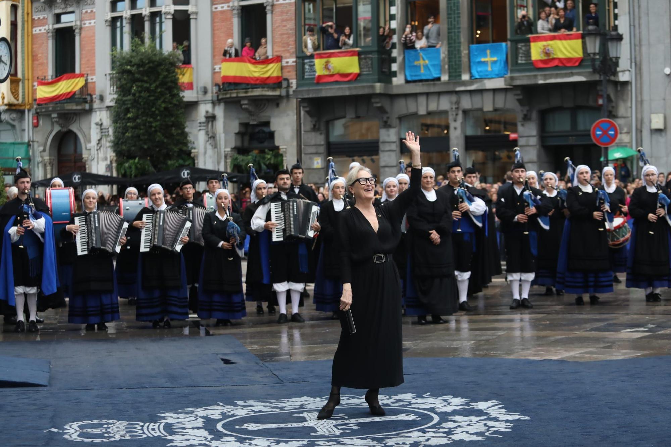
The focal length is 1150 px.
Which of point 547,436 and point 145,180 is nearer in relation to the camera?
point 547,436

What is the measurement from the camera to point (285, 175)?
15.6m

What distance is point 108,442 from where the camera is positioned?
7.94 meters

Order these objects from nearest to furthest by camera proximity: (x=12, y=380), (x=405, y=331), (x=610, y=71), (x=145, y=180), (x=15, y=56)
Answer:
1. (x=12, y=380)
2. (x=405, y=331)
3. (x=15, y=56)
4. (x=610, y=71)
5. (x=145, y=180)

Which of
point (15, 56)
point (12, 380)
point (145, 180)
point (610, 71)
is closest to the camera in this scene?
point (12, 380)

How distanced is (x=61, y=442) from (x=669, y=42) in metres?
23.9

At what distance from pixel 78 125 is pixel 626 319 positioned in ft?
95.2

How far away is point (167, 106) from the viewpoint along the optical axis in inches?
1412

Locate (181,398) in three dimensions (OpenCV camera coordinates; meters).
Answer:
(-1.31, 1.48, 9.78)

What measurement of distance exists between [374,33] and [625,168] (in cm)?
936

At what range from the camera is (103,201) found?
3186 centimetres

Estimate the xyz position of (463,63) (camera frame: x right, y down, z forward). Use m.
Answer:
(3.59, -4.47, 32.22)

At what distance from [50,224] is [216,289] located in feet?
7.73

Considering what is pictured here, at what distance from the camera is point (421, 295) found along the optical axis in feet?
48.4

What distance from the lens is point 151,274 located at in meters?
15.2

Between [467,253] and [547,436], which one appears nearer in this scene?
[547,436]

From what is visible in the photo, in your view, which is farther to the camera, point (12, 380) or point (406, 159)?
point (406, 159)

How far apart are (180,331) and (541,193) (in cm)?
569

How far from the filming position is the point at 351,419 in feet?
28.4

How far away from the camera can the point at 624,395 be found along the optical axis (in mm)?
9102

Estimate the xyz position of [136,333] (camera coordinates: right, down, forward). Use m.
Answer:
(-2.60, 1.44, 15.10)

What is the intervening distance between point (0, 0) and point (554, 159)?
2116 cm

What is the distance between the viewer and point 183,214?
15562mm
